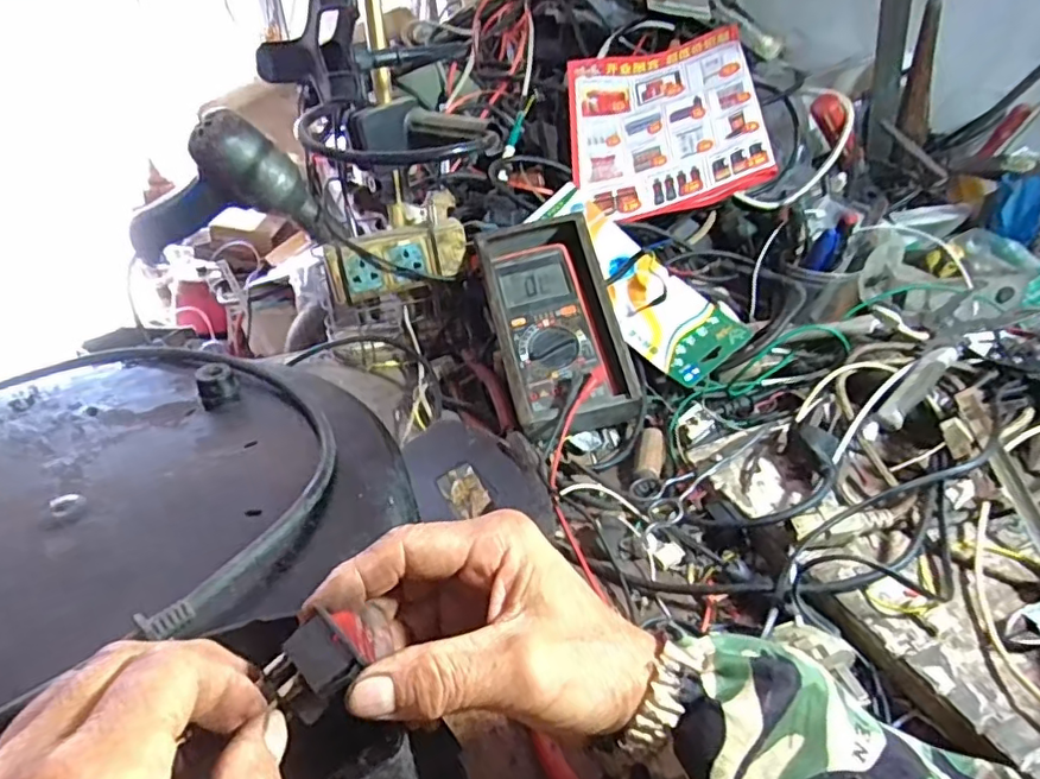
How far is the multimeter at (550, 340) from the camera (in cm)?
62.2
